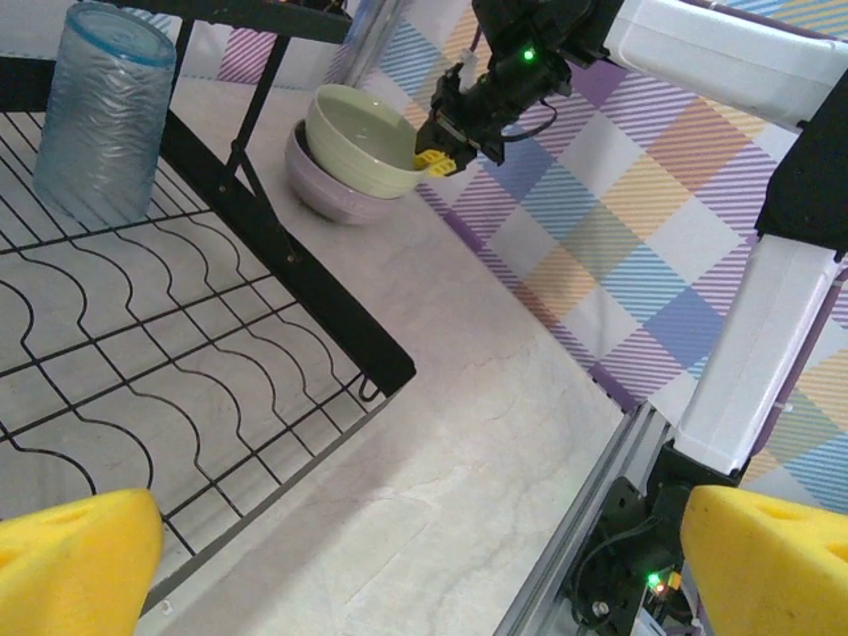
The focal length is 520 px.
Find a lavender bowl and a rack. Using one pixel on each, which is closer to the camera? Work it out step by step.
Lavender bowl: at (339, 204), depth ≈ 59.4 cm
Rack: at (190, 361), depth ≈ 38.3 cm
Depths: 38.3 < 59.4
Closer to the camera: rack
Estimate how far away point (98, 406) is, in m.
0.33
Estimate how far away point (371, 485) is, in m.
0.42
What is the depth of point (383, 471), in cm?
43.6
